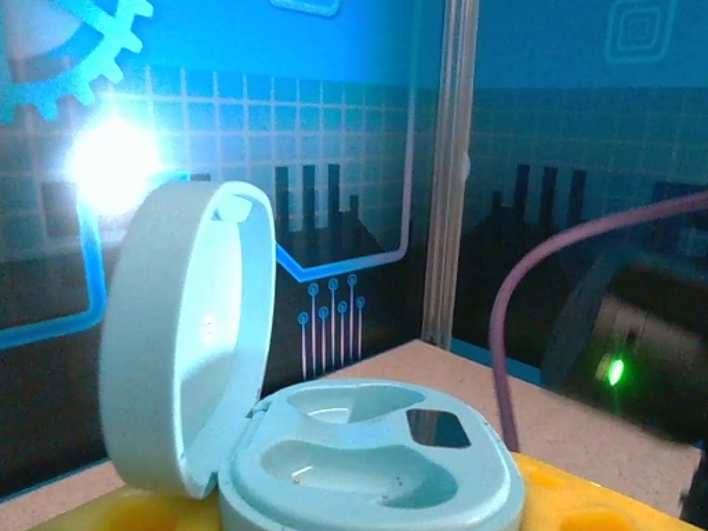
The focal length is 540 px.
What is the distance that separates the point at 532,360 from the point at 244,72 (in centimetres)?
58.5

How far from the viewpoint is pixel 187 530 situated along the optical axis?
0.201 ft

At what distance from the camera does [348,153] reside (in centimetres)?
74.5

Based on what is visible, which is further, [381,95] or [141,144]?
[381,95]

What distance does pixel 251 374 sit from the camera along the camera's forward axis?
0.099 meters

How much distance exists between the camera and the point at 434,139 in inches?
33.76

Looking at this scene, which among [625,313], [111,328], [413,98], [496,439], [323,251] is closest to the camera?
[111,328]

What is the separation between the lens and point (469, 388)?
740mm

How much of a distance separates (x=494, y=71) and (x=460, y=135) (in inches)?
4.12

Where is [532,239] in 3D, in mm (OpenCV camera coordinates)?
(265, -39, 798)

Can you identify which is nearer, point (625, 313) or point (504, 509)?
point (504, 509)

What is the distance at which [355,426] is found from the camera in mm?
80

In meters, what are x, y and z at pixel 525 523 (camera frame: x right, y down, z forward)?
(0.020, 0.031, 0.062)

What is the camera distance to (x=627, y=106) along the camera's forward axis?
2.212 ft

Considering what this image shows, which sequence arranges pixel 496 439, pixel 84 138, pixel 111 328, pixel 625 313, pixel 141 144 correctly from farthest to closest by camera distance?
pixel 141 144 → pixel 84 138 → pixel 625 313 → pixel 496 439 → pixel 111 328

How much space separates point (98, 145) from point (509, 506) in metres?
0.557

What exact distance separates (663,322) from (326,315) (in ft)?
1.989

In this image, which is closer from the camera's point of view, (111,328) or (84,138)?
(111,328)

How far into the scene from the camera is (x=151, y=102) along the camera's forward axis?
55.4 centimetres

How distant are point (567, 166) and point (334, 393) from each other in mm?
728

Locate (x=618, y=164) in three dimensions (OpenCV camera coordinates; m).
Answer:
(0.343, -0.130, 0.692)

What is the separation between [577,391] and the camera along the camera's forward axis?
0.206 m

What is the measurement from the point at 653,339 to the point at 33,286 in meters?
0.521
